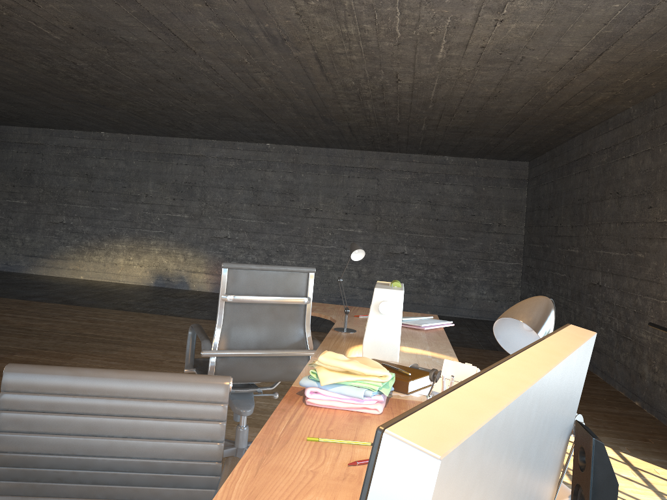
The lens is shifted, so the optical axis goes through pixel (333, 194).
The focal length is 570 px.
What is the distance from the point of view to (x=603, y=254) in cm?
561

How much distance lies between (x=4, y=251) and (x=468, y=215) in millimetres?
8117

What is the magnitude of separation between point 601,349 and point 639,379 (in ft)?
2.88

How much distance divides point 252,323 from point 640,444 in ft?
8.95

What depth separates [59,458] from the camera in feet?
3.99

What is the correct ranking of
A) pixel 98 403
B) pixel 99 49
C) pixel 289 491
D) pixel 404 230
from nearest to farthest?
pixel 289 491
pixel 98 403
pixel 99 49
pixel 404 230

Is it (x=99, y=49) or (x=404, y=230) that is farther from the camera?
(x=404, y=230)

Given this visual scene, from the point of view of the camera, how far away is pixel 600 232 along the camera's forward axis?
5752 millimetres

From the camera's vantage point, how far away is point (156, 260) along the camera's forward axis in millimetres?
9908

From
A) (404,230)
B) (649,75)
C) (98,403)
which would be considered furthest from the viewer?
(404,230)

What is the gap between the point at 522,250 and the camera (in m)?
9.24

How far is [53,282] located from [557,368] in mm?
10062

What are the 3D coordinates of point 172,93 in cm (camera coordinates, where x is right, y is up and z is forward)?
(-177, 111, 632)

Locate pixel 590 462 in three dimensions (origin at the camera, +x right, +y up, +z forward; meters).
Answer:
(0.27, -0.28, 0.61)

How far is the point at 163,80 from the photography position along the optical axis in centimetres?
573

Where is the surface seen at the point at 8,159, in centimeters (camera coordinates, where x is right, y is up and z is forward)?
(-586, 62, 1035)

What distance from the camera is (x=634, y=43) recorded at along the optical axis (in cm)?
362

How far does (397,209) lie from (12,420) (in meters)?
8.47

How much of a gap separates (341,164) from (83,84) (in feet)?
14.7

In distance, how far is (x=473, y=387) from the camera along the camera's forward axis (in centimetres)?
34

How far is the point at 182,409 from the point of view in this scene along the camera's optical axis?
1.25m

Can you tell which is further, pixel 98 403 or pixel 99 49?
pixel 99 49

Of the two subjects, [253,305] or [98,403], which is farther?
[253,305]
